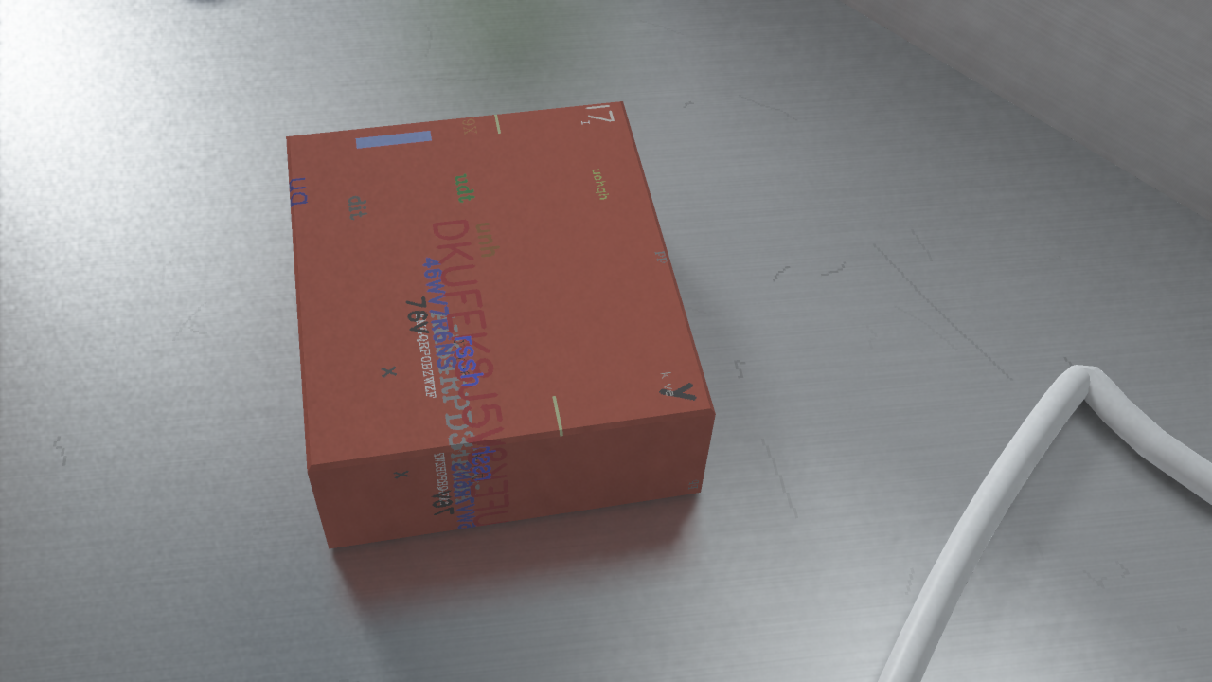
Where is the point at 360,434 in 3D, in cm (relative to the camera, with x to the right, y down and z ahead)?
(-4.2, 1.6, 21.9)

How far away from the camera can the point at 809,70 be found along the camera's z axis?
0.32m

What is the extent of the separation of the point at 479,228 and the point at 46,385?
0.308 feet

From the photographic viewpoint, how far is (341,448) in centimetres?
21.7

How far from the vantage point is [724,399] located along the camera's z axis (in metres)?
0.26

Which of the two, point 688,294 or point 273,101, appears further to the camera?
point 273,101

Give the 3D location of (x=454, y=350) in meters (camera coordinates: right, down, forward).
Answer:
(-0.027, 0.002, 0.230)

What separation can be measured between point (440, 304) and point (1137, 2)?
0.17 metres

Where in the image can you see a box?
(488, 325)

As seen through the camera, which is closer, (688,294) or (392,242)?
(392,242)

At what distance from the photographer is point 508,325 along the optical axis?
23.4 cm

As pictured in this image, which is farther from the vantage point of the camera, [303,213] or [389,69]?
[389,69]

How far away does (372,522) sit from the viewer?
0.23 metres

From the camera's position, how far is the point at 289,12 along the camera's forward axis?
330 millimetres

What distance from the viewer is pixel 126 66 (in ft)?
1.03

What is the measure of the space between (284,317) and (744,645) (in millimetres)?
118

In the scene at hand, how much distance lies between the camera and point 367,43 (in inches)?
12.76

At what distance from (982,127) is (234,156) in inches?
7.11
